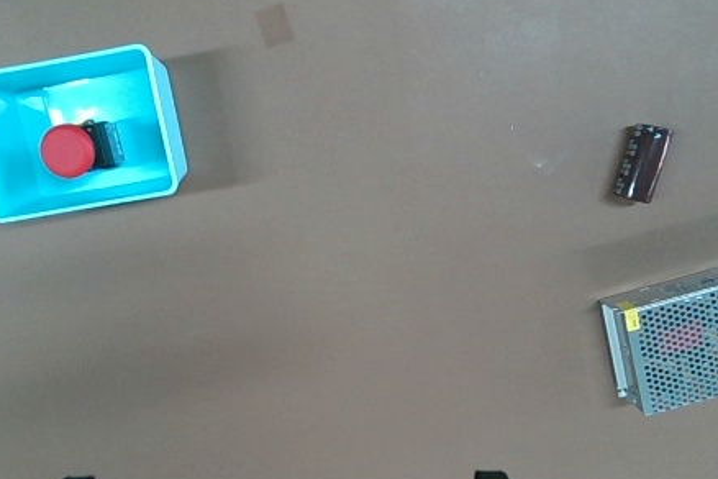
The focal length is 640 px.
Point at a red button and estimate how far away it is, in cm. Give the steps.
Pixel: (68, 150)
Endpoints: (41, 151), (94, 151)
Size in the image = 94 − 41 = 53 px
Actual size ≈ 3.7 cm
Depth = focal length × actual size ÷ size in the image = 640 × 3.7 ÷ 53 = 44.7 cm
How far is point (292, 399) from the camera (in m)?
0.574
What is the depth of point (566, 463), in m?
0.587
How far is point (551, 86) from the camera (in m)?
0.518
